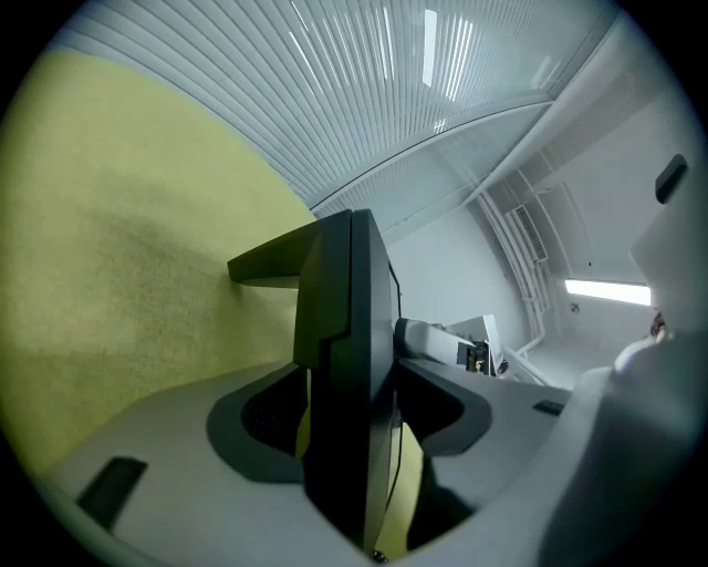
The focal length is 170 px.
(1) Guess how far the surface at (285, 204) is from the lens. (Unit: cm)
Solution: 29.8 cm.
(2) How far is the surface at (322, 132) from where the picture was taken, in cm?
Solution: 36.7 cm.
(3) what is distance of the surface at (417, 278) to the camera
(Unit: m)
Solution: 2.657 m.
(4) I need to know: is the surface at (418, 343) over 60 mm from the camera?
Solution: Yep.
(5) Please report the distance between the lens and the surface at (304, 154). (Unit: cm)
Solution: 41.9 cm.
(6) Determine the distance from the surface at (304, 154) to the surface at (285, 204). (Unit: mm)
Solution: 258 mm.
